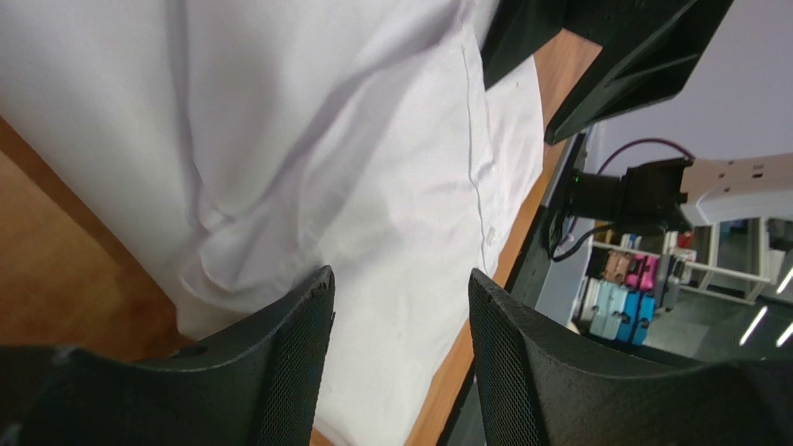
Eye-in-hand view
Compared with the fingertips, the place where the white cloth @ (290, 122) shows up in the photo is higher.
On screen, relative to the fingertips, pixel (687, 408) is lower.
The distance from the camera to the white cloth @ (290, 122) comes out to 122 millimeters.
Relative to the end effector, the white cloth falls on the left.
